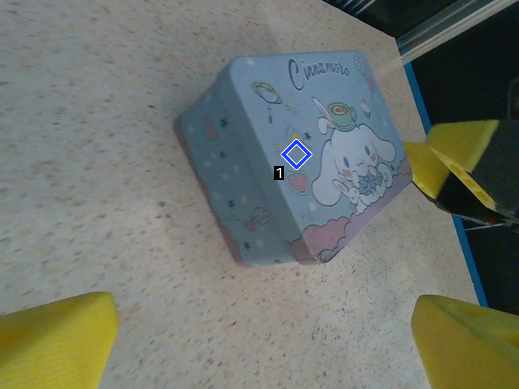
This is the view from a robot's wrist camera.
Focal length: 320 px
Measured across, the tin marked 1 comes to 126 mm.
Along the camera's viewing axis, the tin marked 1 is 188 mm out.
